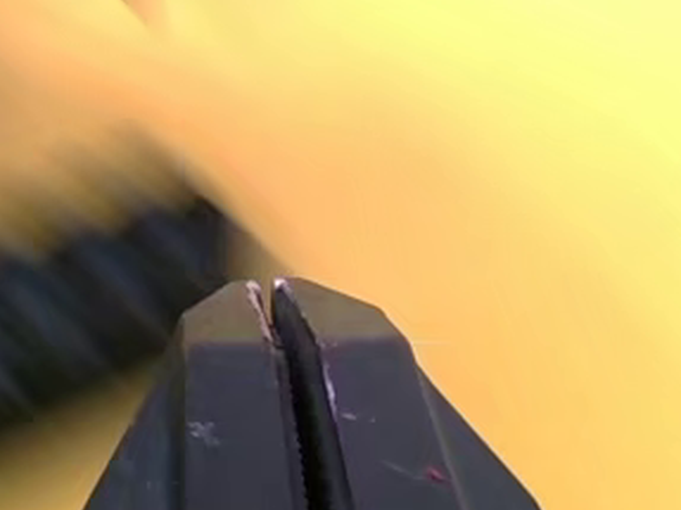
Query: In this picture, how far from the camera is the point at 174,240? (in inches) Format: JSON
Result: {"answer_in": 8.2}
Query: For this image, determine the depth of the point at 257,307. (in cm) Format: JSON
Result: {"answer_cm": 8.6}
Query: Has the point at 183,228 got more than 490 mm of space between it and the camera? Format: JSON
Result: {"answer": false}
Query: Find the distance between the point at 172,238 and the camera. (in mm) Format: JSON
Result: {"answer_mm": 209}
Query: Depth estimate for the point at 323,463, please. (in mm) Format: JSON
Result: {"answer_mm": 69}
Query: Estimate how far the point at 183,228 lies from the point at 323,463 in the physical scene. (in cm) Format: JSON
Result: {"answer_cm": 15.1}
